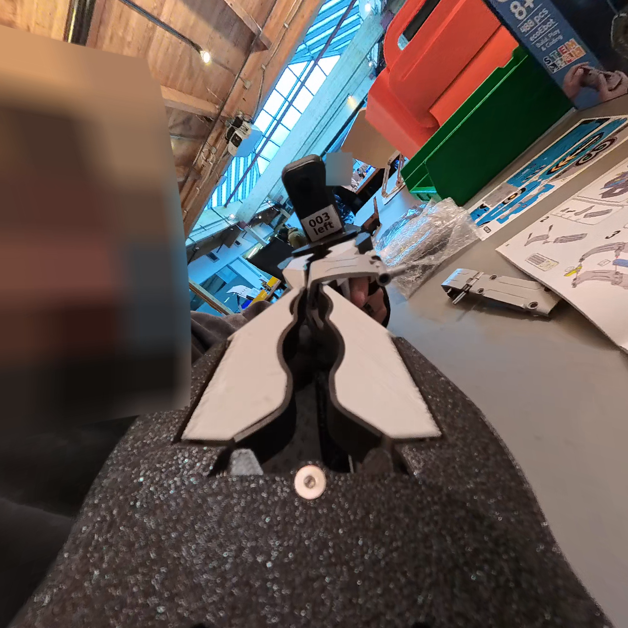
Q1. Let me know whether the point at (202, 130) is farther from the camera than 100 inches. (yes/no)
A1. Yes

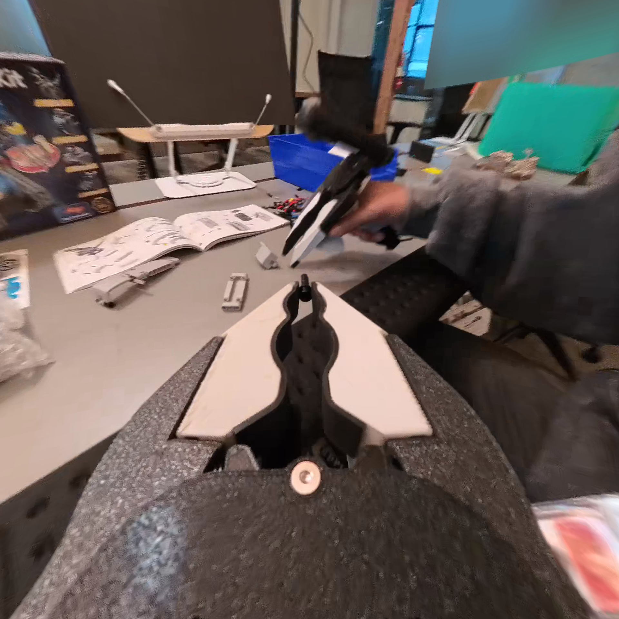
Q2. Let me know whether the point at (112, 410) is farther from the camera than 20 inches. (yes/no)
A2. No

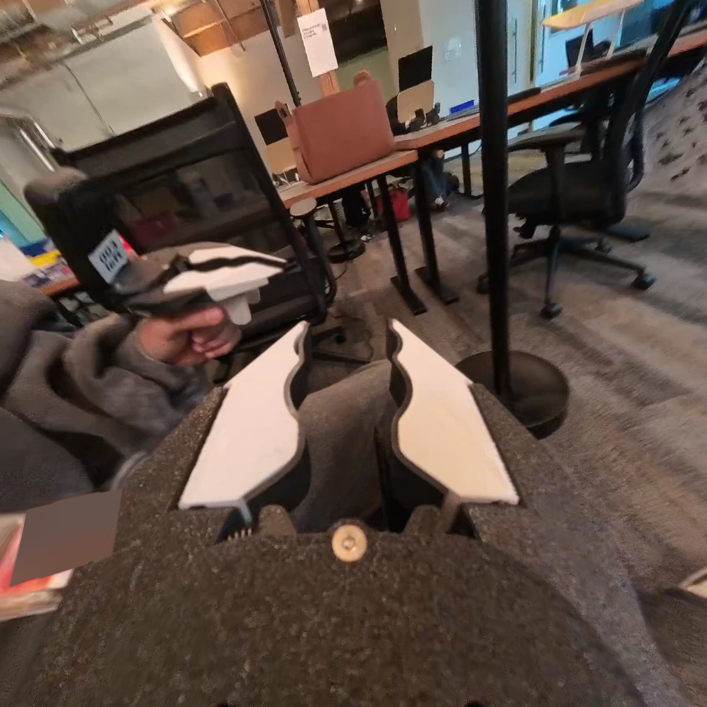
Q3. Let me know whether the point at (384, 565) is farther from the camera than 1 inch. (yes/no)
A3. Yes

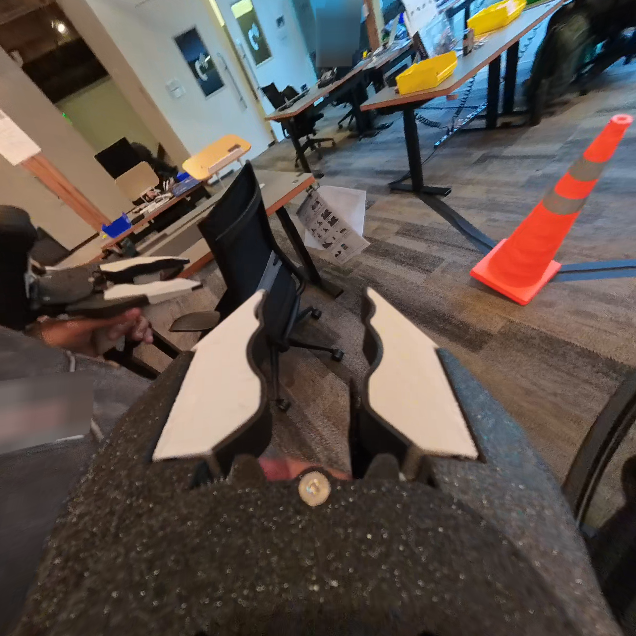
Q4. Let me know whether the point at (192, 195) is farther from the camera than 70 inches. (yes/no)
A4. Yes

